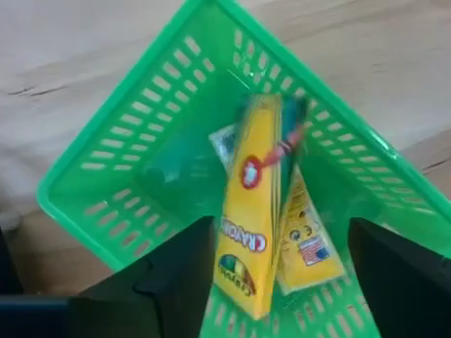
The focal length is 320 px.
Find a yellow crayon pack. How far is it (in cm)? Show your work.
Position in the image: (259, 180)
Edges: (239, 305), (271, 94)
Apparent size = √((271 - 239)² + (305 - 94)²) = 213 px
Physical size ≈ 9.2 cm
Distance from the camera = focal length · physical size / apparent size = 320 · 9.2 / 213 = 13.8 cm
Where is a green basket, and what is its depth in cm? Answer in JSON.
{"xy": [133, 183], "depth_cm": 18.0}
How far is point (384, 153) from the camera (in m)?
0.125
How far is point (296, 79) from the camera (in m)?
0.123
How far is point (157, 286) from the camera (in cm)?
6.1
